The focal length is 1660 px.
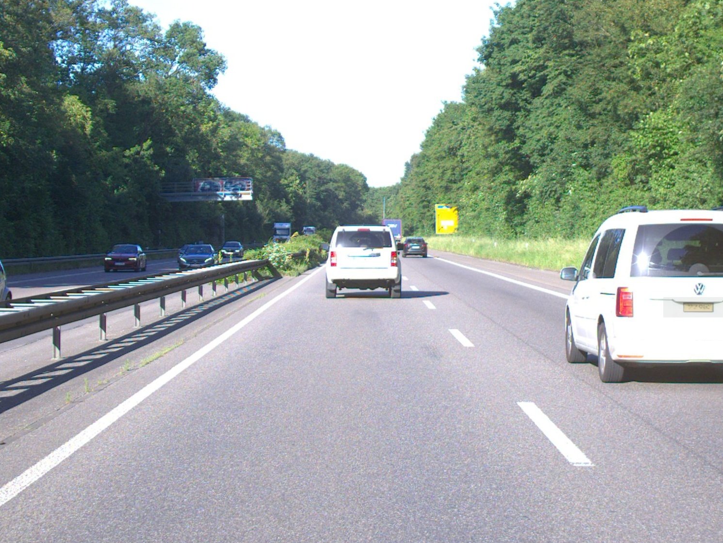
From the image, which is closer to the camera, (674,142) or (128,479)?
(128,479)

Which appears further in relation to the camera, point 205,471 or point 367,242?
point 367,242

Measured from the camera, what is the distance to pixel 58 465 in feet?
36.5

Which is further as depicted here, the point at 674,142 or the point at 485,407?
the point at 674,142

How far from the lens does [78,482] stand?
34.2 feet

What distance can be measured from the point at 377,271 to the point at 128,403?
23400 mm

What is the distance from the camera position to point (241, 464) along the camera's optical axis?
36.8ft

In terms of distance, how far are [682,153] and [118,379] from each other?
50.3 meters

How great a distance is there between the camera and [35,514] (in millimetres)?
9257

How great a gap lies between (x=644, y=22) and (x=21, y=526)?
239 ft

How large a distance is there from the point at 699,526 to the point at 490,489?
65.0 inches

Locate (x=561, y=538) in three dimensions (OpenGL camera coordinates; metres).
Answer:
(1.02, -1.35, -8.49)

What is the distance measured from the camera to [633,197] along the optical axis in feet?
251

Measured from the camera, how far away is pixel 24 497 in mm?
9787

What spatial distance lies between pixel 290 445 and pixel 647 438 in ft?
9.01

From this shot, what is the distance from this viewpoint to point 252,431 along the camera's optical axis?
12999 mm

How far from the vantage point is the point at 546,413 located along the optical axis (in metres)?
14.5

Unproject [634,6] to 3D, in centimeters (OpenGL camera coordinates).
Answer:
(1302, 1253, -7900)

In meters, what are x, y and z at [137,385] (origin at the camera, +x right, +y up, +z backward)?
(-2.25, -1.14, -16.81)

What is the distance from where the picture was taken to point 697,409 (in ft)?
48.9

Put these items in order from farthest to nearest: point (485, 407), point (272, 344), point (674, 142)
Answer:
point (674, 142)
point (272, 344)
point (485, 407)

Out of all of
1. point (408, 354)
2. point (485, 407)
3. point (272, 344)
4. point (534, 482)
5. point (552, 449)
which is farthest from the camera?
point (272, 344)

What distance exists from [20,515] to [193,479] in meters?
1.68
